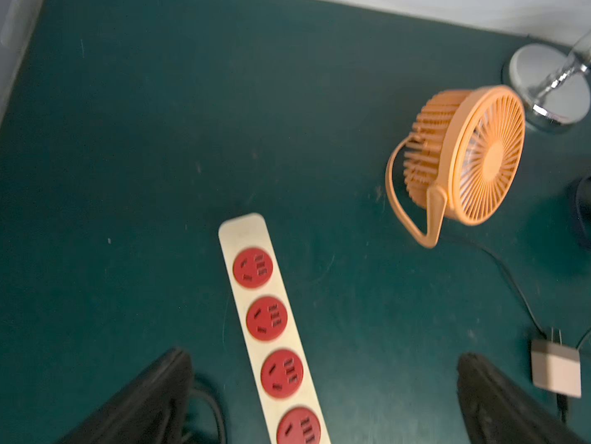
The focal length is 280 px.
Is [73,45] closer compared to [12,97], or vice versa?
[12,97]

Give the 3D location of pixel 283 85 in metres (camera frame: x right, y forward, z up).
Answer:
(-0.014, 0.362, 0.167)

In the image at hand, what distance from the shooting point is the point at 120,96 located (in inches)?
13.13

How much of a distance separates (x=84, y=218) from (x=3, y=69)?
193 millimetres

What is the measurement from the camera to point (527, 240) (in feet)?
1.112

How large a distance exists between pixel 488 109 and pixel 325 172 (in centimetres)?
17.8

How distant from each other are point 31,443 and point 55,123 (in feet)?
0.889

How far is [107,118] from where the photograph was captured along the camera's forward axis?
0.325 meters

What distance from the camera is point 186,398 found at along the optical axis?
104mm

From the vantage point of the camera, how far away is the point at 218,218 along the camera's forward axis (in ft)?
1.013

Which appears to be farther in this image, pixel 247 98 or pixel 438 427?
pixel 247 98

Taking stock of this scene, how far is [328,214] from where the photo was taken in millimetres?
321

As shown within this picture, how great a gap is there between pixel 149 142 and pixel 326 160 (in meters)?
0.198

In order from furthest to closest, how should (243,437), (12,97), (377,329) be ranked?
(12,97) → (377,329) → (243,437)

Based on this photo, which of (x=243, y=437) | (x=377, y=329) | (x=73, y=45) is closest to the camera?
(x=243, y=437)

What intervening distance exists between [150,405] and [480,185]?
299 millimetres

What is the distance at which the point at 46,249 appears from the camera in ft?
0.931

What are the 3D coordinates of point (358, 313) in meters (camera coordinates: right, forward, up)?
(0.068, 0.294, -0.089)

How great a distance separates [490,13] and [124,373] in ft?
2.210

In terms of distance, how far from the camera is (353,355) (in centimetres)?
28.3

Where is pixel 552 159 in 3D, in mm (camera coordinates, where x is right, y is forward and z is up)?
(388, 378, 88)

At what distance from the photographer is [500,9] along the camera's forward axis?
417 mm
